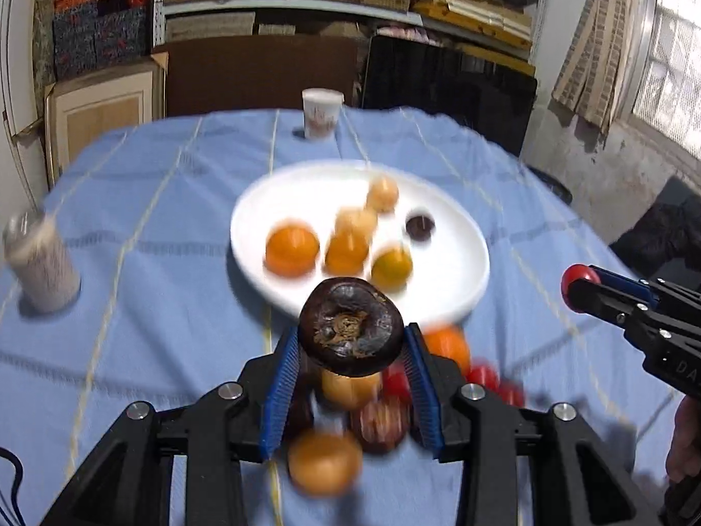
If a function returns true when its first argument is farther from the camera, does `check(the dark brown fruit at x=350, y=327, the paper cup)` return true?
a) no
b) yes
a) no

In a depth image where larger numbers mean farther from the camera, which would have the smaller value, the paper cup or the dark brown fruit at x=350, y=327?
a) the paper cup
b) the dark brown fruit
b) the dark brown fruit

